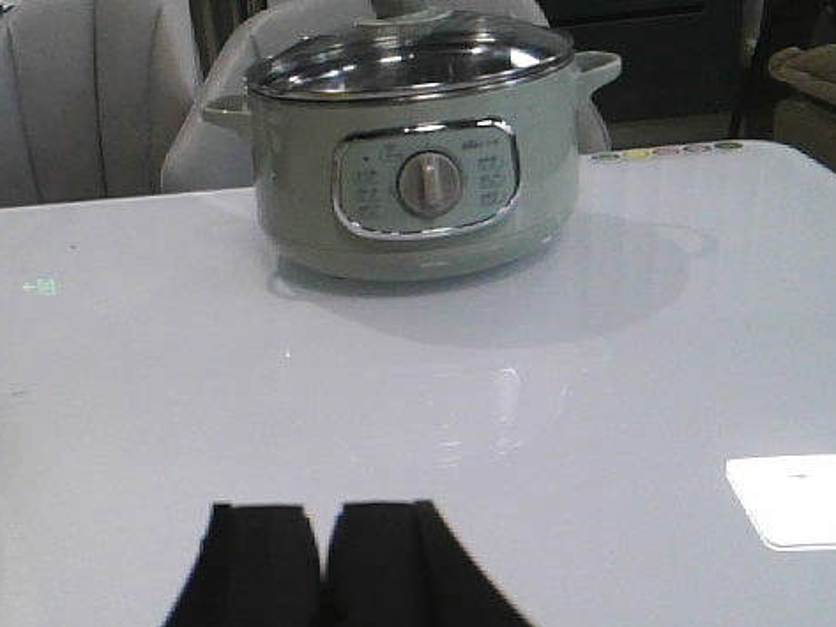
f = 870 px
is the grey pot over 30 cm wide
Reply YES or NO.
NO.
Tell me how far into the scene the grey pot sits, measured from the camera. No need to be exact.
The camera sees the grey pot at a depth of 54 cm.
